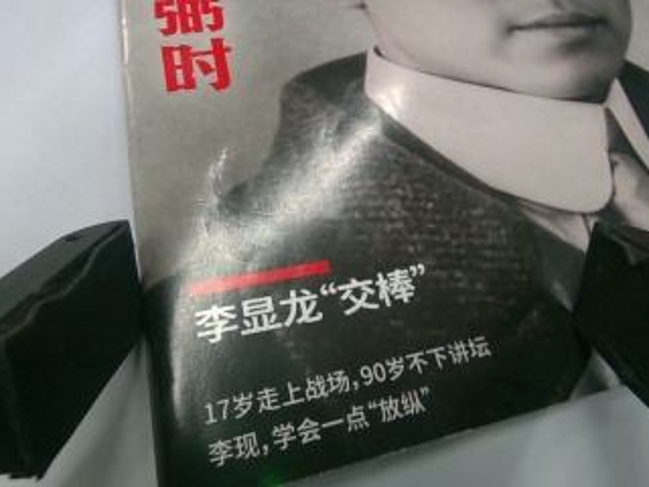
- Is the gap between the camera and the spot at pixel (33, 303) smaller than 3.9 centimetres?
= no
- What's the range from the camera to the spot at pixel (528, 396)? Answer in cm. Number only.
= 8.5
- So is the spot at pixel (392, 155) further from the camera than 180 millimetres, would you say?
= no
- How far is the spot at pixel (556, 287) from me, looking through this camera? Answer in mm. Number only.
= 95
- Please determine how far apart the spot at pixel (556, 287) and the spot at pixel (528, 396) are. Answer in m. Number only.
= 0.025
